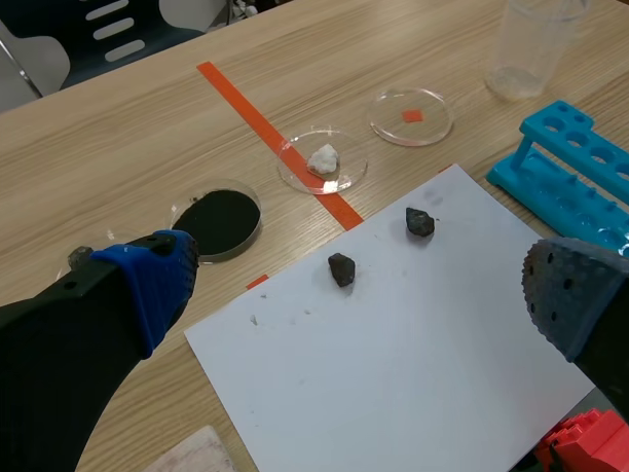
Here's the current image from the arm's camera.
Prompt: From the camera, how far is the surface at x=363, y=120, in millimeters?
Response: 453 mm from the camera.

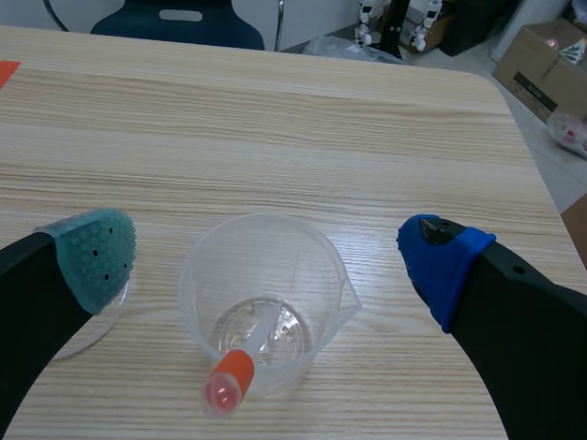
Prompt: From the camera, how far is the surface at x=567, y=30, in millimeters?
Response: 1559 mm from the camera.

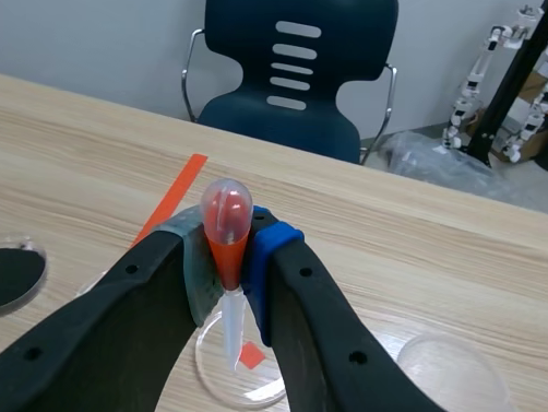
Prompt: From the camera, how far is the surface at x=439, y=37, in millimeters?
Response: 1524 mm from the camera.

